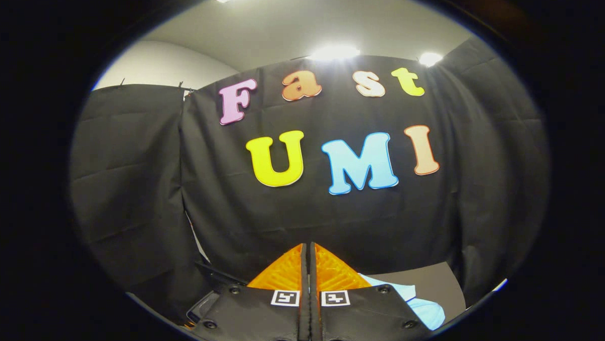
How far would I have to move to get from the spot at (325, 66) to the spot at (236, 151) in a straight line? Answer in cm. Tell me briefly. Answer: Estimated: 81.8 cm.
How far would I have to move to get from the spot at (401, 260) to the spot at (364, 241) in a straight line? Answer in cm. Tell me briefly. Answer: Estimated: 31.1 cm.
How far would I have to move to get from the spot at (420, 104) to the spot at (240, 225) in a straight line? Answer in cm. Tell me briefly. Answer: Estimated: 134.1 cm.
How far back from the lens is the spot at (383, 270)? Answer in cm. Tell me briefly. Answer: It's roughly 72.0 cm from the lens.
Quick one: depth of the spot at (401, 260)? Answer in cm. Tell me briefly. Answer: 69.8 cm, roughly.
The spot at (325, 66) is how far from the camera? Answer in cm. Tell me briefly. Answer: Looks like 84.6 cm.
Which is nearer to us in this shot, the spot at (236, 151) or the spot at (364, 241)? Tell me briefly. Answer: The spot at (364, 241) is in front.
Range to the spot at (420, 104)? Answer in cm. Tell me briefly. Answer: Roughly 71.1 cm.
